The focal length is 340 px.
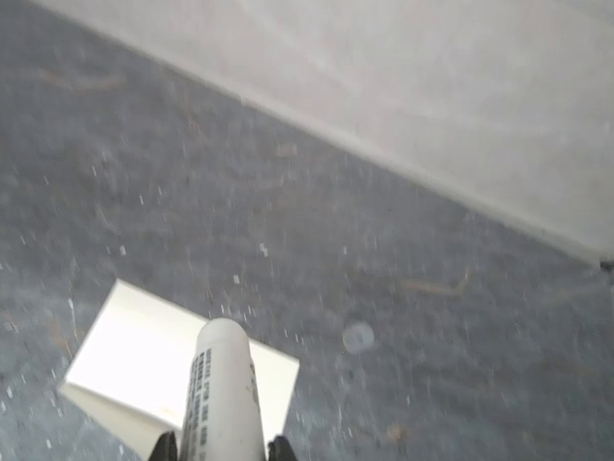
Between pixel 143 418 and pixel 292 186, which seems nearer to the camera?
pixel 143 418

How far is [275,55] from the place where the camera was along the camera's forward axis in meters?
0.51

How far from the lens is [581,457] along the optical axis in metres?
0.45

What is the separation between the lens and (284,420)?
342 mm

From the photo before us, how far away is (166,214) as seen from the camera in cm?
39.9

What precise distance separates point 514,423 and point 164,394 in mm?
393

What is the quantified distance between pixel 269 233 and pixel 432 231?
0.782 feet

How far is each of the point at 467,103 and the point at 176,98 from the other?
0.39 meters

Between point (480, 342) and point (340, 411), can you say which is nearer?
point (340, 411)

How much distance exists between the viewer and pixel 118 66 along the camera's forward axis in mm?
485

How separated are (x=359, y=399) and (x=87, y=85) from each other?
530 mm

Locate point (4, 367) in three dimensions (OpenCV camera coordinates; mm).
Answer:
(-291, 124, 264)

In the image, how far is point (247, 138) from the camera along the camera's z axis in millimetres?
501

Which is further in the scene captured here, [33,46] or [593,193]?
[593,193]

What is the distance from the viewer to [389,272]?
475mm

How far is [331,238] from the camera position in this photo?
0.47m

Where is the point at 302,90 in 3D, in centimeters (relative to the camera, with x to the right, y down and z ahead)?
(-1.4, -19.5, 53.7)
